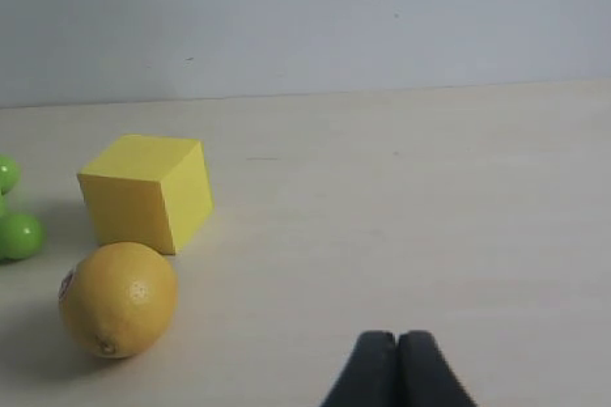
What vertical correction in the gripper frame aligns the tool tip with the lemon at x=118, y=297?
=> 9.0 cm down
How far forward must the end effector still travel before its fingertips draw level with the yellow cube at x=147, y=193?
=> 29.6 cm
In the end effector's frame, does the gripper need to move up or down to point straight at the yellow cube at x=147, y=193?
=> down
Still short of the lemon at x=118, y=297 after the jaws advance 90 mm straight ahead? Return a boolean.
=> true
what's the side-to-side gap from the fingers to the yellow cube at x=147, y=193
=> 15.6 cm left
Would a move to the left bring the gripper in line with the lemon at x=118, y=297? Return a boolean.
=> true
